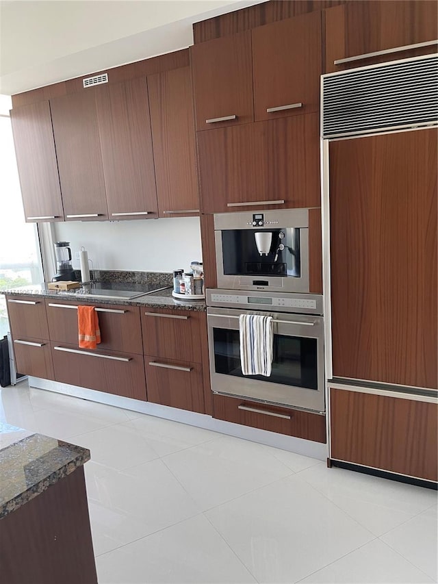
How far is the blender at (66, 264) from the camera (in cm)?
399.2
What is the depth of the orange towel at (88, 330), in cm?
326.4
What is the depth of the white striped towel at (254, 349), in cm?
256.1
